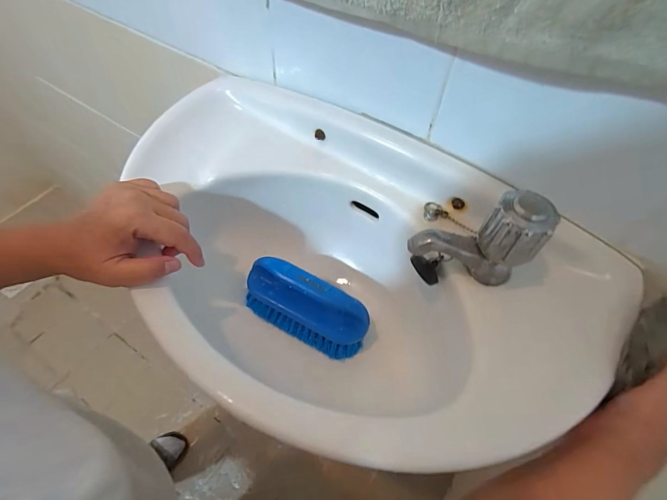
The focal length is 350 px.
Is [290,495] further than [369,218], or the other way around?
[290,495]

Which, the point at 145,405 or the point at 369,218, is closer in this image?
the point at 369,218

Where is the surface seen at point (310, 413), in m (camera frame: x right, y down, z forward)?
(-0.017, 0.121, 0.257)

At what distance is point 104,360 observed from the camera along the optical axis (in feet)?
4.275

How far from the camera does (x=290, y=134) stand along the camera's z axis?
417 mm

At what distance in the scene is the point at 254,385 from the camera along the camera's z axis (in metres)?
0.266

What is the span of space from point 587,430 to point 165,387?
4.236ft

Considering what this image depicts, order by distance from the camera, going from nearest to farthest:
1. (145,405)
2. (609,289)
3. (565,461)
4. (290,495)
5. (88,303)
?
(565,461) < (609,289) < (290,495) < (145,405) < (88,303)

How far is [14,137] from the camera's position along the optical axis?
3.096ft

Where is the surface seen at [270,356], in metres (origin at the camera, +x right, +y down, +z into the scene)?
(-0.069, 0.116, 0.381)

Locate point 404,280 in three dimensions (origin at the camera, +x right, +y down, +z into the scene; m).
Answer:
(0.083, 0.035, 0.403)

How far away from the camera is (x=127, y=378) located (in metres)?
1.252

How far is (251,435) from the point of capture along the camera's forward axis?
3.699ft

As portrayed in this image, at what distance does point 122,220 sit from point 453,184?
0.307 m

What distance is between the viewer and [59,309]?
142.1 cm

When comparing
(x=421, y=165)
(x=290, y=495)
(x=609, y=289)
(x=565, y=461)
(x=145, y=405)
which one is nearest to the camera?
(x=565, y=461)

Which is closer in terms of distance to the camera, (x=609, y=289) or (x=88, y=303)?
(x=609, y=289)

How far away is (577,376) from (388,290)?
7.77 inches

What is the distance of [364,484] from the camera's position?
1050mm

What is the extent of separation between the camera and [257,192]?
0.412 meters

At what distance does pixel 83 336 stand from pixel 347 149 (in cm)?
144.6

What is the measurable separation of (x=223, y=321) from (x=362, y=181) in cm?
22.1

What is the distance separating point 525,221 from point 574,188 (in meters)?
0.109
